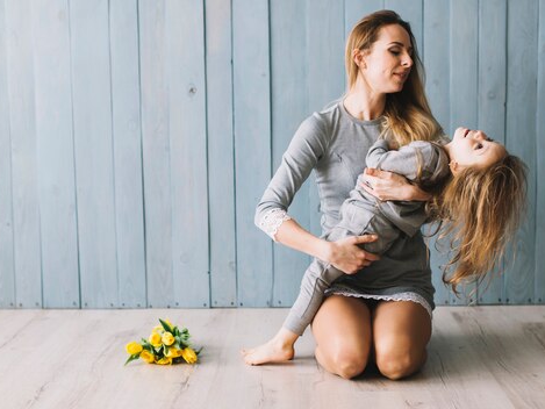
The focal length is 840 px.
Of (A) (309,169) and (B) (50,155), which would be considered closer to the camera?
(A) (309,169)

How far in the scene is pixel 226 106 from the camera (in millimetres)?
3022

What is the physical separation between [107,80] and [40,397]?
125 centimetres

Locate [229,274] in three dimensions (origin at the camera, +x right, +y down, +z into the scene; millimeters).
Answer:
(-158, 258, 3102)

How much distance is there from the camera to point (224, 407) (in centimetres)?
214

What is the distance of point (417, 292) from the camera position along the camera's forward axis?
2498 mm

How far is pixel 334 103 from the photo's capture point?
105 inches

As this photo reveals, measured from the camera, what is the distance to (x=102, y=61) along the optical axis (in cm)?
303

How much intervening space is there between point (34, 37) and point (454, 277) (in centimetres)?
171

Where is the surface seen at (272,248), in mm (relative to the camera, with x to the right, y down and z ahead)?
(0, 159, 3073)

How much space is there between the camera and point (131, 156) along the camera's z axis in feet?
10.0

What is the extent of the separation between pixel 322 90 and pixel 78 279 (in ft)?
3.71

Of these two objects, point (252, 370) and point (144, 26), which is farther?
point (144, 26)

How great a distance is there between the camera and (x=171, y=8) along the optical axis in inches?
118

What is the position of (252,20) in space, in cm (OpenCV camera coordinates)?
(-7, -65, 298)

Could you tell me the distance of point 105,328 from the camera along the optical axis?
2.88 metres

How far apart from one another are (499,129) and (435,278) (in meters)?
0.58

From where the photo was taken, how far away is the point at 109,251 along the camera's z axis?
311cm

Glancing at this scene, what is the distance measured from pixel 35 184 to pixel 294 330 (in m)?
1.21

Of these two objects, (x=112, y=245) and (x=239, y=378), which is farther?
(x=112, y=245)

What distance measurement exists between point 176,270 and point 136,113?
588 millimetres
